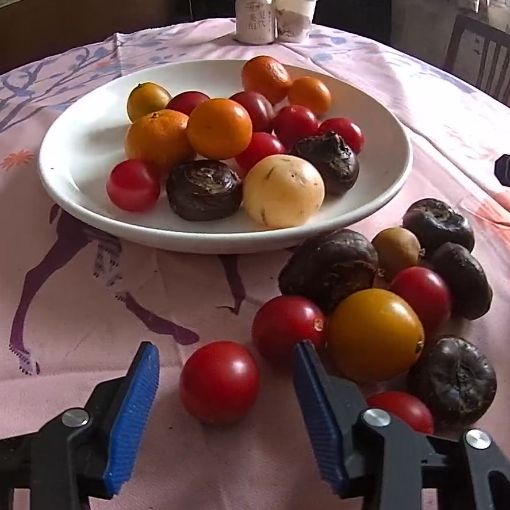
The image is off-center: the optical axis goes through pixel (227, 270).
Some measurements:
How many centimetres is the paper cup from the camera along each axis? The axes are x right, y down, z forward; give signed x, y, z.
(11.2, -40.7, 45.5)
